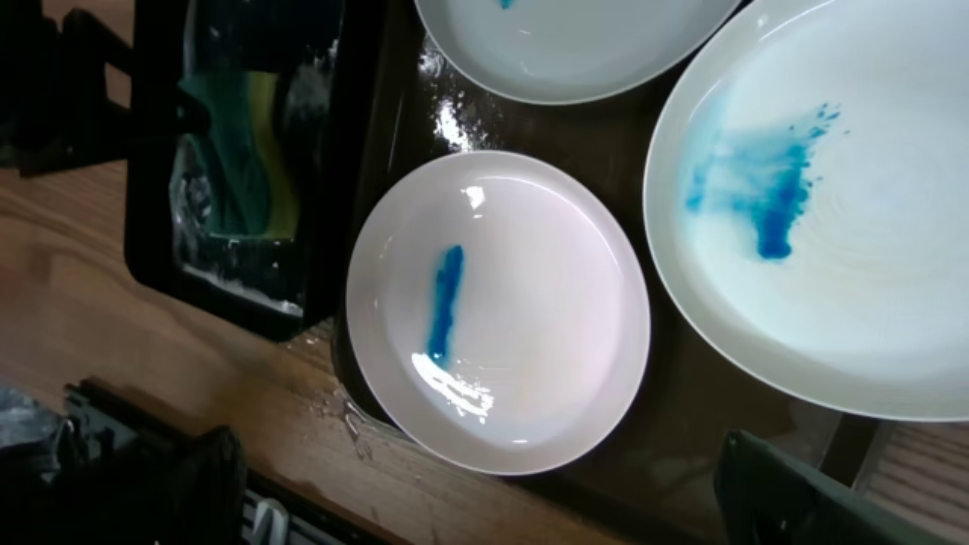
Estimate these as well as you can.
> If the smeared plate at pixel (x=806, y=196) were pushed directly away from the centre of the photo, which way would it move in the image, right or left?
right
> Placing a thin print of this photo face down on a lightbox and looking down through the paper, which side would the smeared plate at pixel (x=806, y=196) appear on: right or left?
left
